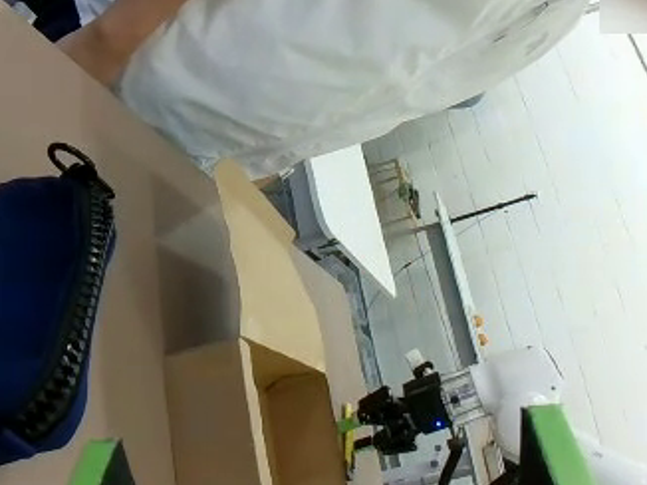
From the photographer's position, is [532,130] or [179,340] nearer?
[179,340]

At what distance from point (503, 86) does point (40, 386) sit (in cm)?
496.3

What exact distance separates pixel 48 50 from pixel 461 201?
4.37m

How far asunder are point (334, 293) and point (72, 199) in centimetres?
86.4

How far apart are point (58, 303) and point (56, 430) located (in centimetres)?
7.4

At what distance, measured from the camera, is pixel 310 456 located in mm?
839

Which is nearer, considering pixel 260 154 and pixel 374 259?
pixel 260 154

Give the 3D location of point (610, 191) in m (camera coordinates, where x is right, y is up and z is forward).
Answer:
(1.868, 0.326, 4.443)

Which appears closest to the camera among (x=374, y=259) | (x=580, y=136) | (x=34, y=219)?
(x=34, y=219)

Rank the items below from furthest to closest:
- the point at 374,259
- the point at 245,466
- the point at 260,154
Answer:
the point at 374,259 > the point at 260,154 > the point at 245,466

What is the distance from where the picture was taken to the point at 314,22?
0.77 m

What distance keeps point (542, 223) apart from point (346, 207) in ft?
10.65

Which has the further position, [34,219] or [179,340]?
[179,340]

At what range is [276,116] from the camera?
84.2 centimetres

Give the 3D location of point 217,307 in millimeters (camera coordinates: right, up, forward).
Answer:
(-122, -75, 824)

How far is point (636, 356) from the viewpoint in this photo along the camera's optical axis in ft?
13.29

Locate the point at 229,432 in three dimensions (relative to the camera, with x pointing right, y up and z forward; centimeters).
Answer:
(-8.5, -17.1, 63.3)

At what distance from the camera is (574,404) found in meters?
4.09

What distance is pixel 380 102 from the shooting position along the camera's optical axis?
0.87m

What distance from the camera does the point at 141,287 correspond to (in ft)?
2.21

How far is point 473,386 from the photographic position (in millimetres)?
1094

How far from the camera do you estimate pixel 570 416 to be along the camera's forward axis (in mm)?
4076

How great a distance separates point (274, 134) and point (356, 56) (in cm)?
14.4
